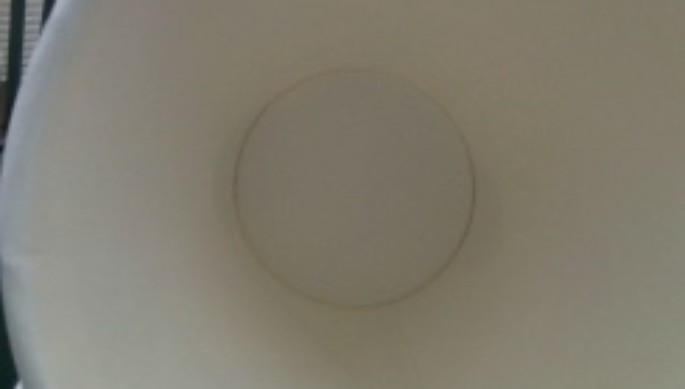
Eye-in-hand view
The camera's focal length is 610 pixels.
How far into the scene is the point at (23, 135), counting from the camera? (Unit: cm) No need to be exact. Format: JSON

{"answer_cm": 5}

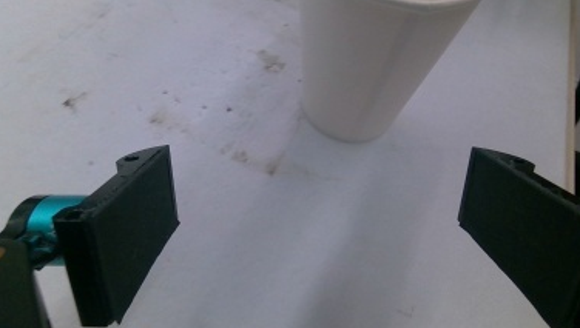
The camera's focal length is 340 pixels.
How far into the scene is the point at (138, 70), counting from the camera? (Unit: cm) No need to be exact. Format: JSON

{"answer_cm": 20}

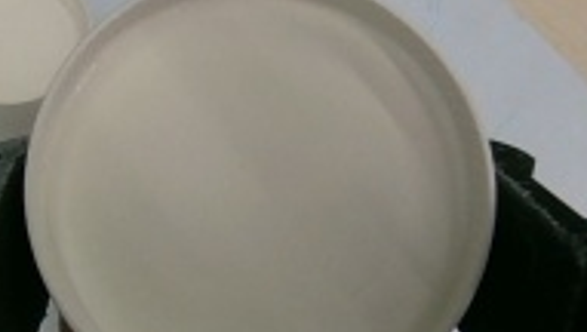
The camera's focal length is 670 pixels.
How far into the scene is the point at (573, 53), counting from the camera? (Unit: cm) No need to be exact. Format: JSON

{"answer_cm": 47}

